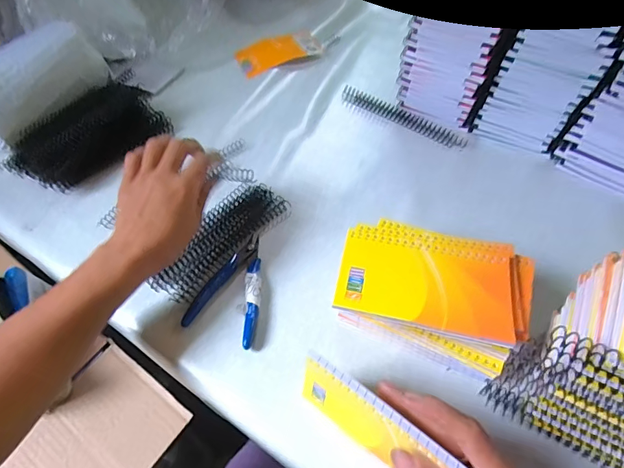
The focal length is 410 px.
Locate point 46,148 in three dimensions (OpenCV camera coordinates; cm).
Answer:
(-32.5, -10.5, 47.4)

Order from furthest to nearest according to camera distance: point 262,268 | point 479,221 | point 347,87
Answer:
point 347,87
point 479,221
point 262,268

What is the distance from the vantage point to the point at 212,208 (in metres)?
0.45

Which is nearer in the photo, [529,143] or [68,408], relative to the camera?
[68,408]

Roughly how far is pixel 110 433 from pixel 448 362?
1.217 ft

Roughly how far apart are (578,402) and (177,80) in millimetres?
616

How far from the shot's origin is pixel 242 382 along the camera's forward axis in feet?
1.16

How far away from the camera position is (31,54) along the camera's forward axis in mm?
480

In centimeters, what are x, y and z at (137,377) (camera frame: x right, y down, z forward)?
(-21.0, 17.2, 47.5)

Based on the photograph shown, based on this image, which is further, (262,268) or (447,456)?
(262,268)

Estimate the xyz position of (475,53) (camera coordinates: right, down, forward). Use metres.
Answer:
(0.173, -0.194, 0.459)

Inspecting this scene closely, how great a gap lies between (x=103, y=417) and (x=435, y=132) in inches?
21.08

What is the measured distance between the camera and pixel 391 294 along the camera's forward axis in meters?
0.33

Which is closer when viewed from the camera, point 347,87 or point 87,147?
point 87,147

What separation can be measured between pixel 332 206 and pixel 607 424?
294 mm

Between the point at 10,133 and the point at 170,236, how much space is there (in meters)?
0.31

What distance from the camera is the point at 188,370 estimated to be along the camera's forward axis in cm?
36.0

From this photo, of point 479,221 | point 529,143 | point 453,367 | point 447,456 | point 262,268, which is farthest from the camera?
point 529,143

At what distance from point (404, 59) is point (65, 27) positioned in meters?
0.44

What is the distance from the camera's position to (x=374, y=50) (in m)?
0.67

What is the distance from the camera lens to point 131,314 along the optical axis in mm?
384

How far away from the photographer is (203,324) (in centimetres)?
38.4

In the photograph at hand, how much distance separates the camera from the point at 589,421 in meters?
0.30
